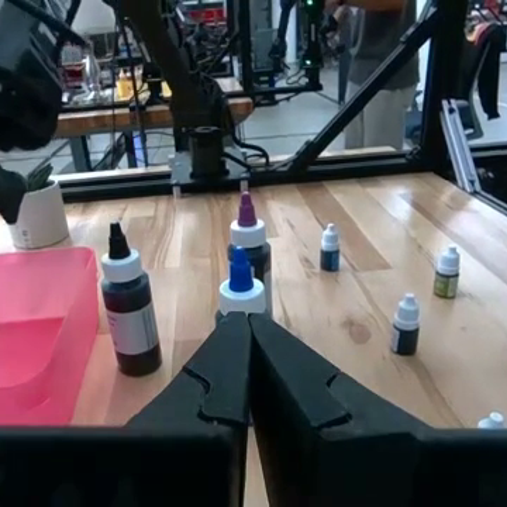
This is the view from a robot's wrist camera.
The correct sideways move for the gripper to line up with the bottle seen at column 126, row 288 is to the left.
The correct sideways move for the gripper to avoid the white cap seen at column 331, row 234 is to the left.
